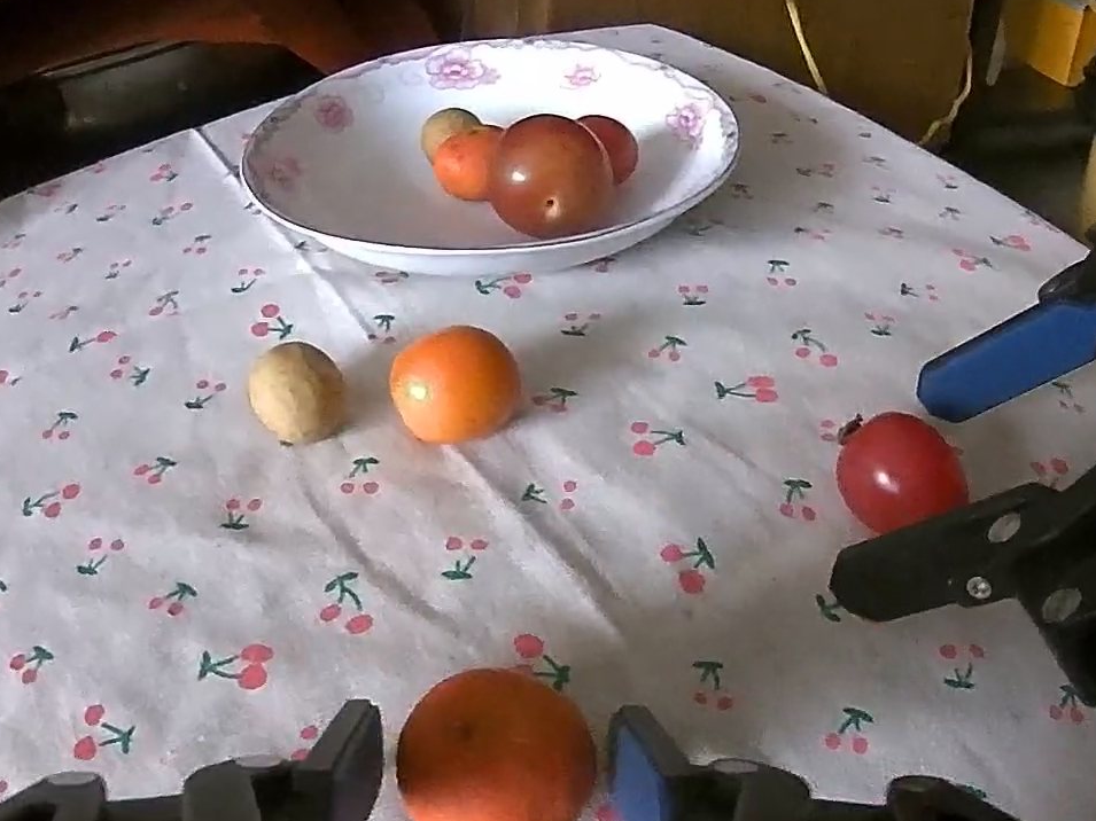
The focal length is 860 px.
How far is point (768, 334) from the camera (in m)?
0.251
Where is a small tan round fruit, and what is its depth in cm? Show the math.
Location: (293, 388)
Edges: (289, 343), (303, 443)
Size in the image = sqrt((303 - 289)^2 + (443 - 343)^2) = 101 px
Real size ≈ 2.8 cm
Distance from the camera = focal length * real size / size in the image = 860 * 2.8 / 101 = 23.8 cm
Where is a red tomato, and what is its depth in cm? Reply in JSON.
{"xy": [899, 470], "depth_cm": 17.9}
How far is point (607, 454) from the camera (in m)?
0.223
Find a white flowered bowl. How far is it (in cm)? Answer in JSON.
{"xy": [331, 165], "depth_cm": 31.4}
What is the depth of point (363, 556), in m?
0.206
